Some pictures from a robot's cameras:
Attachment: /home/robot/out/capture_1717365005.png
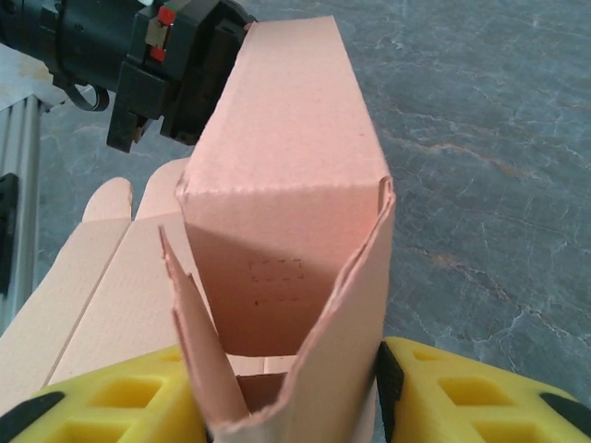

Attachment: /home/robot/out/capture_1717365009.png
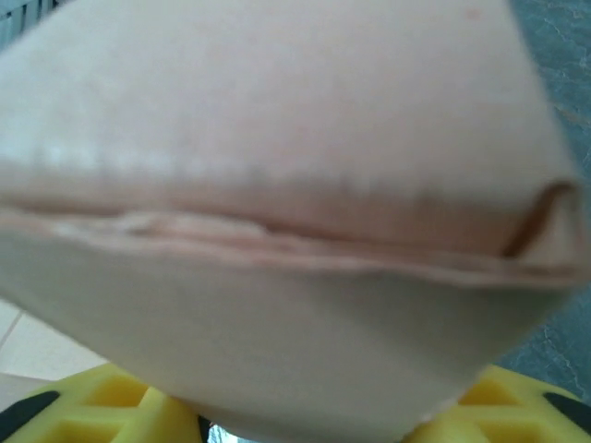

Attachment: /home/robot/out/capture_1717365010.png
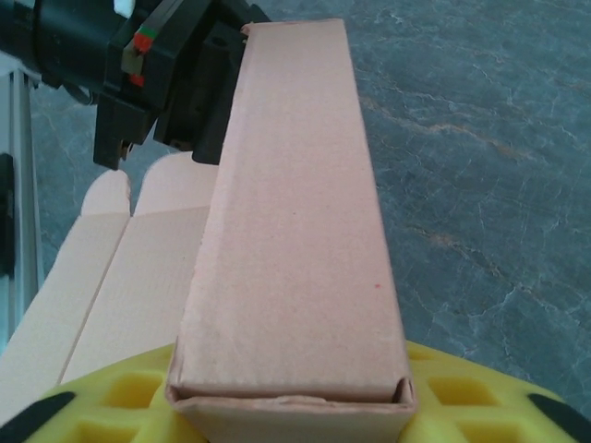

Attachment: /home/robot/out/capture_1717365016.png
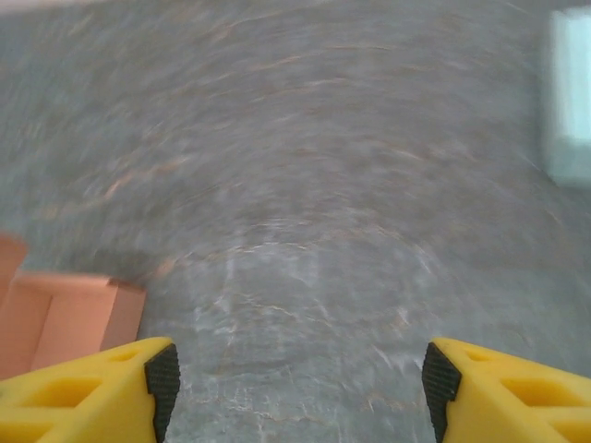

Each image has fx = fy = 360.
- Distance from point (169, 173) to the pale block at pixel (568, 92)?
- 32 cm
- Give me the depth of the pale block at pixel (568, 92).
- 22 cm
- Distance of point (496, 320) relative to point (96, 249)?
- 33 cm
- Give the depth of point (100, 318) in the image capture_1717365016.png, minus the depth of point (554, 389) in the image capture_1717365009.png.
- 24 cm
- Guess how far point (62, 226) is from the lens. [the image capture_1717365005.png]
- 42 cm
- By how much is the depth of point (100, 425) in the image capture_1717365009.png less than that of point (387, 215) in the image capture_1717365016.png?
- 21 cm
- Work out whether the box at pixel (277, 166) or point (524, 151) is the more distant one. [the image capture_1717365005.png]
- point (524, 151)
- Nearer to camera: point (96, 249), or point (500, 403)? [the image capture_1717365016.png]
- point (500, 403)
